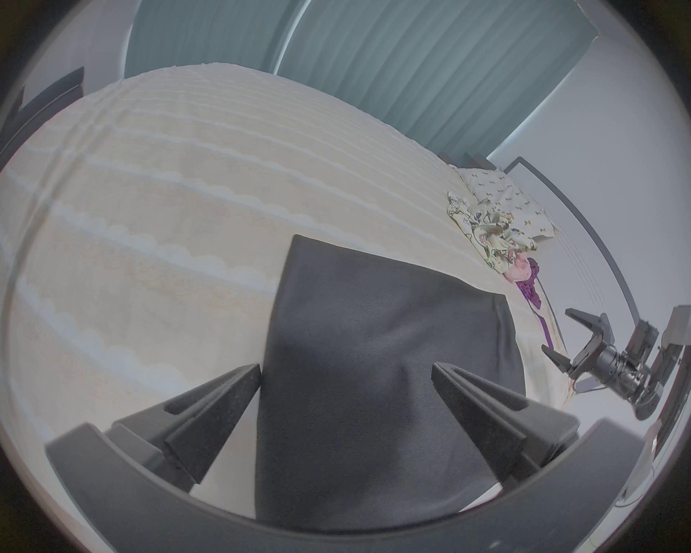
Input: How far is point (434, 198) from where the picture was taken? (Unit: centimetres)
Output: 43
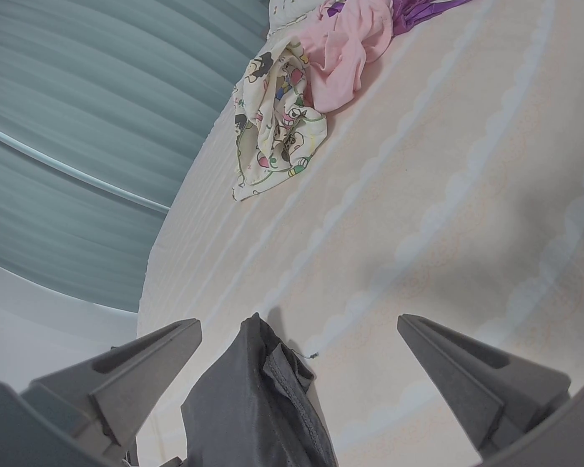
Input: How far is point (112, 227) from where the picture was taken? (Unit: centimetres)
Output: 150
